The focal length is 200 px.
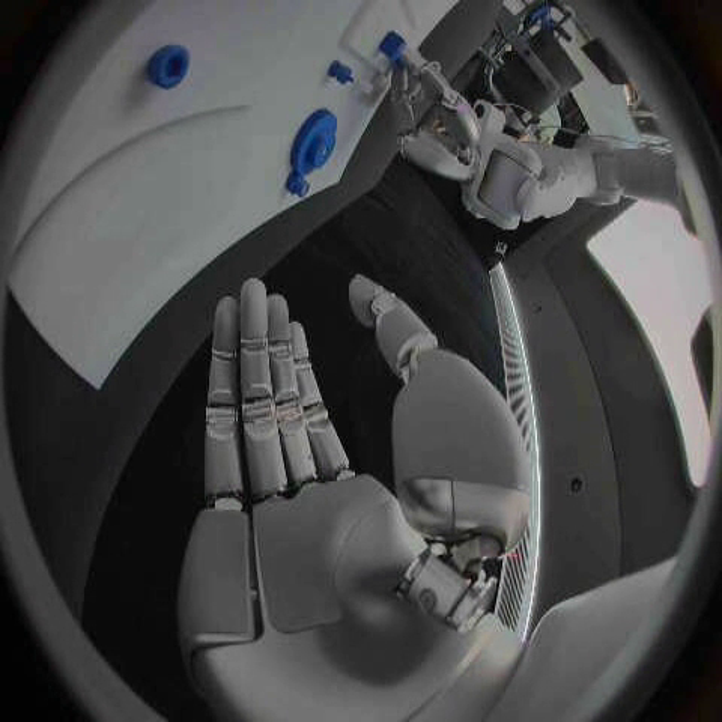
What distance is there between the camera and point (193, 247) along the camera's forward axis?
0.116 metres

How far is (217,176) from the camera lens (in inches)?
3.77

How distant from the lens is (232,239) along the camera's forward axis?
0.160 metres

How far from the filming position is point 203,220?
0.362 feet

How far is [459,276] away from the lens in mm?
1594

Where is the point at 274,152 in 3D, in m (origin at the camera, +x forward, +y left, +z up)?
(0.129, 0.068, 0.139)

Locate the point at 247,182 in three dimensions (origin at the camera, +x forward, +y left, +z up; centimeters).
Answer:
(12.7, 8.8, 11.4)

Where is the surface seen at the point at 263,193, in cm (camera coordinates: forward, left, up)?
(15.7, 8.8, 12.6)

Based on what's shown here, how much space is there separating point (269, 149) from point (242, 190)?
3.4 centimetres

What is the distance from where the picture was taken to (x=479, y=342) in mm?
1418

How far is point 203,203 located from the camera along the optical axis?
0.100m

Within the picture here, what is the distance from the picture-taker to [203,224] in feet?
0.371

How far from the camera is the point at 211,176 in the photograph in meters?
0.091
